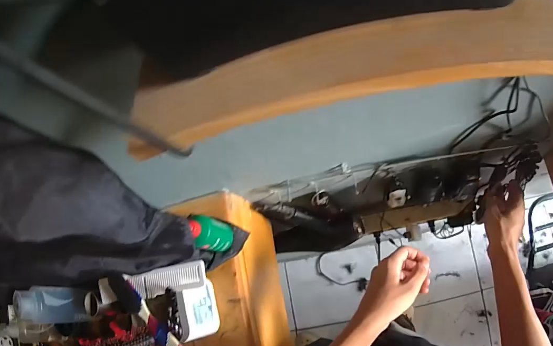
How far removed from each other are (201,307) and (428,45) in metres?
0.401

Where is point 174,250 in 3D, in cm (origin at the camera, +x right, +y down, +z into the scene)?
(-12.3, 8.5, 36.2)

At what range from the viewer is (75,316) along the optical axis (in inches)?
17.88

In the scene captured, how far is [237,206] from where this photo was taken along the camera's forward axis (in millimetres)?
517

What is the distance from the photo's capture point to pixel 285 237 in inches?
28.81

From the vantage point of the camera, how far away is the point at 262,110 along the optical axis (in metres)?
0.141

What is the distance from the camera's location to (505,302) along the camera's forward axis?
0.328 metres

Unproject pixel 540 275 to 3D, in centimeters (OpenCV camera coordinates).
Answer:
(96.6, 34.8, 85.8)

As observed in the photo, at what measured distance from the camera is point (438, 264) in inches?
44.79

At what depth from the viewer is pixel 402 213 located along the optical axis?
68.3 cm

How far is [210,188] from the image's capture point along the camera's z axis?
1.666 ft

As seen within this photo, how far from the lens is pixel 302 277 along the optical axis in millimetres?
1315

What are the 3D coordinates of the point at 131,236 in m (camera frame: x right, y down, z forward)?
(-0.134, 0.051, 0.270)
